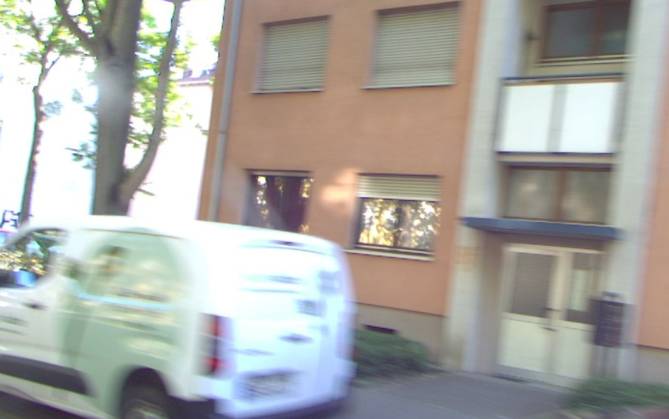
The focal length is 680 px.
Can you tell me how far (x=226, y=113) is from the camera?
1469 centimetres

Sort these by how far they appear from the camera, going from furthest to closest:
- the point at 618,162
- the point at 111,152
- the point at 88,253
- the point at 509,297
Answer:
the point at 111,152 → the point at 509,297 → the point at 618,162 → the point at 88,253

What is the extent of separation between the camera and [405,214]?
40.4ft

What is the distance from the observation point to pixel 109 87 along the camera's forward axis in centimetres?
1288

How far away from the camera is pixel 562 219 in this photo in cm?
1049

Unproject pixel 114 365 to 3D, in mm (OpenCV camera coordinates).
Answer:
(-1616, 1108, 5064)

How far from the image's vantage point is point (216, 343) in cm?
468

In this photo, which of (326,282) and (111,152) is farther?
(111,152)

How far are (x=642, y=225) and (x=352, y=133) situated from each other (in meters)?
5.54

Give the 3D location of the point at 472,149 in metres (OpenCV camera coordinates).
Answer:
(2.24, -0.93, 10.96)

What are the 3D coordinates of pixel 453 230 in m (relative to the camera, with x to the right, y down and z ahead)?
(2.00, 0.34, 11.23)

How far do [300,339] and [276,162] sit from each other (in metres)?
8.92

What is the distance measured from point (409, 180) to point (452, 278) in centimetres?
196

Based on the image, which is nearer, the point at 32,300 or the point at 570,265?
the point at 32,300

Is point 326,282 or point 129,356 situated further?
point 326,282

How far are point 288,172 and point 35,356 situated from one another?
8477mm

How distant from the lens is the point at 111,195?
12.7 m

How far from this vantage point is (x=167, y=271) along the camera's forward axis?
5.01 m

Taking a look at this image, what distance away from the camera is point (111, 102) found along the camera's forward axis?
12.9 m

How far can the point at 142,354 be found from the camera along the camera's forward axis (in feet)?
16.0

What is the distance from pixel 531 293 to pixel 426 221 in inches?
93.4

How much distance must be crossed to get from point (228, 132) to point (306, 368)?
10.0 m

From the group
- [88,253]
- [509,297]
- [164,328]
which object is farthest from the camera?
[509,297]
